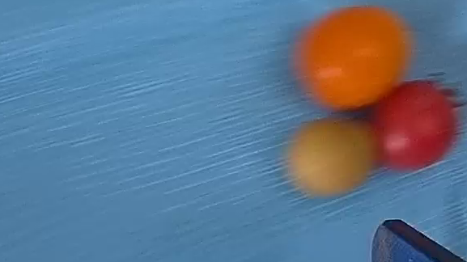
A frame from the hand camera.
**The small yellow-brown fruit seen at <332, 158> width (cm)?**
Around 2.9 cm, I'd say.

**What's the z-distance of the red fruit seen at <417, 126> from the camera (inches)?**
Approximately 7.1 in.

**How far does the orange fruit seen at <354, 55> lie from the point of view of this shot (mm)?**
Looks like 185 mm.

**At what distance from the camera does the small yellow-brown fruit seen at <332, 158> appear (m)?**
0.183 m or so.

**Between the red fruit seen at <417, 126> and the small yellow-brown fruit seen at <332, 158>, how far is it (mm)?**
30 mm

